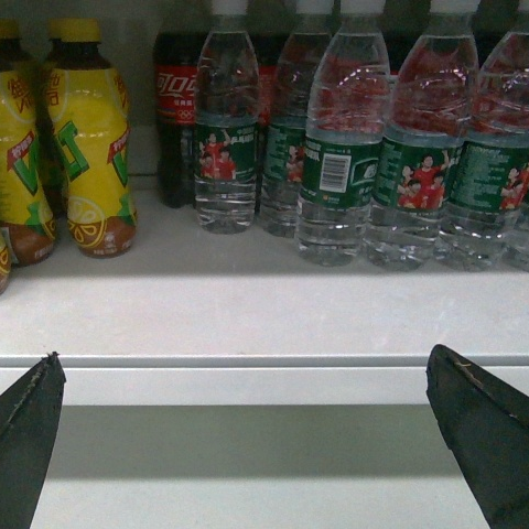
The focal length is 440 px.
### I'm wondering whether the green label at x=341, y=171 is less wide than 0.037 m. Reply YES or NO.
NO

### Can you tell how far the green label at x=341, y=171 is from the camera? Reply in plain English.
It's about 0.368 m away.

